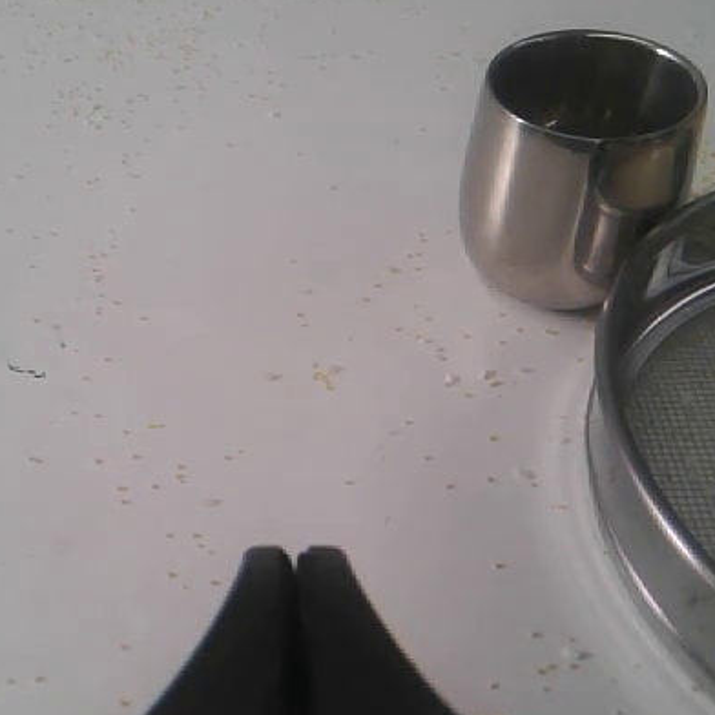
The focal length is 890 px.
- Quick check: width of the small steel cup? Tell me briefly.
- To fit around the small steel cup, the fingers should spread 7.0cm.
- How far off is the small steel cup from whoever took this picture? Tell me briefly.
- From the lens, the small steel cup is about 32.2cm away.
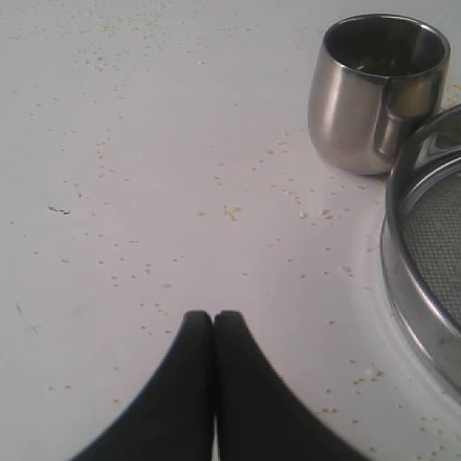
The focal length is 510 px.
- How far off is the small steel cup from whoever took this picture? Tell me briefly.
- From the lens, the small steel cup is about 32.2cm away.
